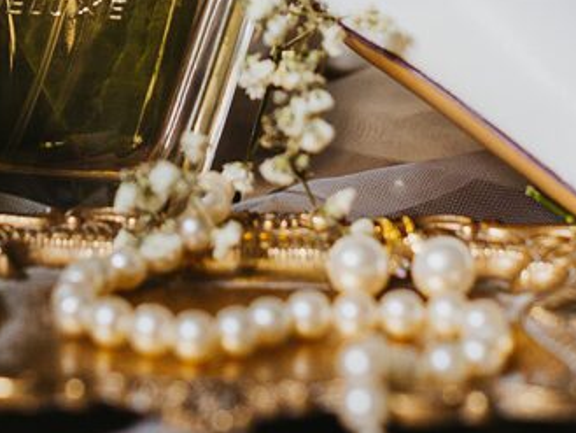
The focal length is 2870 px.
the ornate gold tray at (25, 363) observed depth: 17.0 in
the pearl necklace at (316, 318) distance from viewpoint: 17.4 in
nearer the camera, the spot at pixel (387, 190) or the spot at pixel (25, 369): The spot at pixel (25, 369)
